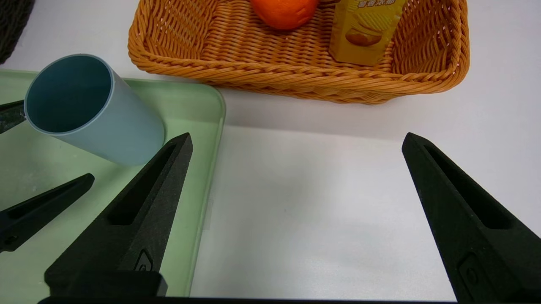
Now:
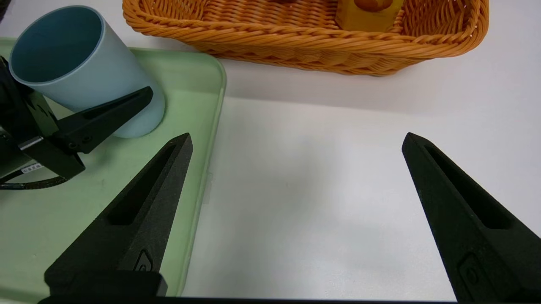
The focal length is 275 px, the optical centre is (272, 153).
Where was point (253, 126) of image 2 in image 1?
[252, 154]
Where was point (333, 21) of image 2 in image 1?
[326, 52]
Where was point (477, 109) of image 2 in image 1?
[465, 136]
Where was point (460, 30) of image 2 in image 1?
[443, 68]
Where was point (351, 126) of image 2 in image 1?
[345, 153]
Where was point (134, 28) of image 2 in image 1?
[139, 67]
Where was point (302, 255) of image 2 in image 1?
[301, 280]
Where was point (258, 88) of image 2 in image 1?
[256, 117]
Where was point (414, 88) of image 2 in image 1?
[405, 115]
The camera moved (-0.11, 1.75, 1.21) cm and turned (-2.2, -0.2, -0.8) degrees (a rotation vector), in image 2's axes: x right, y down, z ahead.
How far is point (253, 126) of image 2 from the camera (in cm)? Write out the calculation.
In image 1: (252, 154)
Lens distortion: small
Without the rotation = (252, 154) rotated by (2.2, 0.2, 0.8) degrees = (253, 143)
Disparity in y = 143 - 126 = 17 px
Pixels from centre = 143 - 153 = -10 px
Depth = (focal length · move down - pixels from centre · move ahead) / disparity = (275 · 1.75 - (-10) · 1.21) / 17 = (481.25 - (-12.1)) / 17 = 493.35 / 17 = 29.0 cm
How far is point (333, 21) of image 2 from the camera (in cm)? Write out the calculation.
In image 1: (326, 52)
Lens distortion: small
Without the rotation = (326, 52) rotated by (2.2, 0.2, 0.8) degrees = (329, 41)
Disparity in y = 41 - 21 = 20 px
Pixels from centre = 41 - 153 = -112 px
Depth = (focal length · move down - pixels from centre · move ahead) / disparity = (275 · 1.75 - (-112) · 1.21) / 20 = (481.25 - (-135.52)) / 20 = 616.77 / 20 = 30.8 cm
